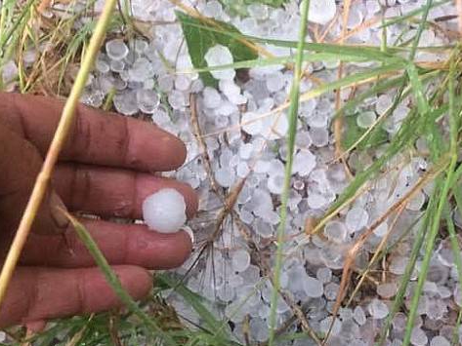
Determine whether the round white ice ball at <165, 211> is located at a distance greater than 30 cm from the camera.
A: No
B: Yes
B
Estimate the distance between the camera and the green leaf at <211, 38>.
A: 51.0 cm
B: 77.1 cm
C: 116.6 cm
A
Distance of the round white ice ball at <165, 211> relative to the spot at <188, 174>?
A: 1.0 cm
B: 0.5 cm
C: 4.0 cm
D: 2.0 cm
C
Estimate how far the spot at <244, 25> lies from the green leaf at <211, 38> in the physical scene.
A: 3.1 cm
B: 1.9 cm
B
